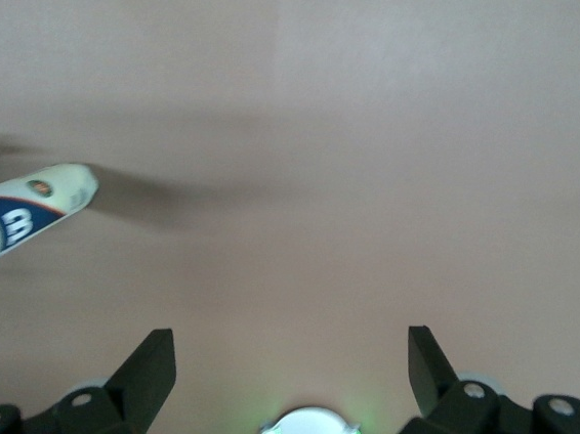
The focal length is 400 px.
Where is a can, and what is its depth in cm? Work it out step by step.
Pixel: (35, 209)
Opposite edges: (17, 178), (46, 228)
Apparent size = √((46 - 17)² + (228 - 178)²) = 58 px
True size ≈ 6.8 cm
Depth = focal length × true size / apparent size = 400 × 6.8 / 58 = 46.9 cm
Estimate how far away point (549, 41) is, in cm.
55.7
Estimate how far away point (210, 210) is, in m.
0.62
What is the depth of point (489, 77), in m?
0.57
